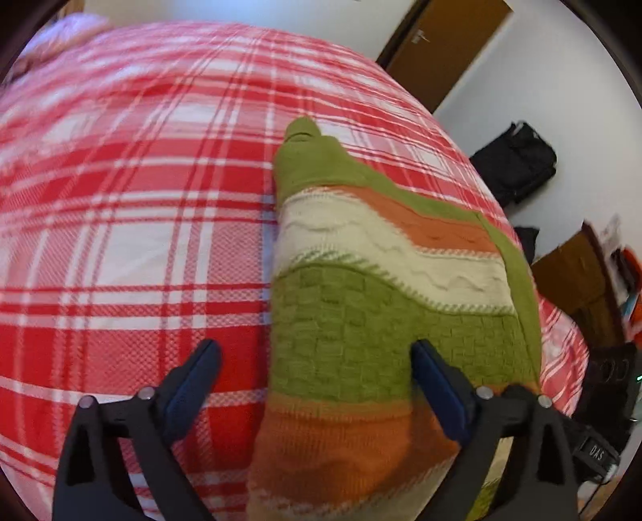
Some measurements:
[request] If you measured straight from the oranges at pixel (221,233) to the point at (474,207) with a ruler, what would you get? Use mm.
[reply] no oranges in this image
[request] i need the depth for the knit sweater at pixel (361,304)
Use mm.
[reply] ~99 mm
